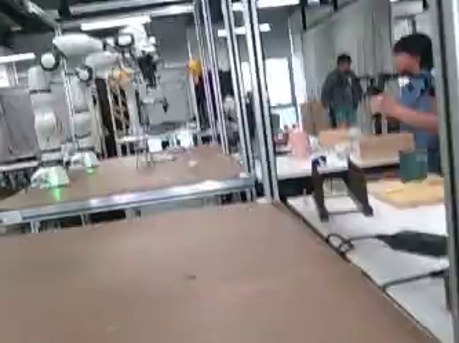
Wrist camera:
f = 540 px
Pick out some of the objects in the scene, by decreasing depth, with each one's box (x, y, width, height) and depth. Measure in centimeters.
- wooden board: [318, 128, 36, 19]; 292.7 cm
- wooden board: [358, 132, 57, 33]; 245.6 cm
- black metal stand: [310, 157, 64, 65]; 148.9 cm
- wooden board: [368, 175, 76, 33]; 143.5 cm

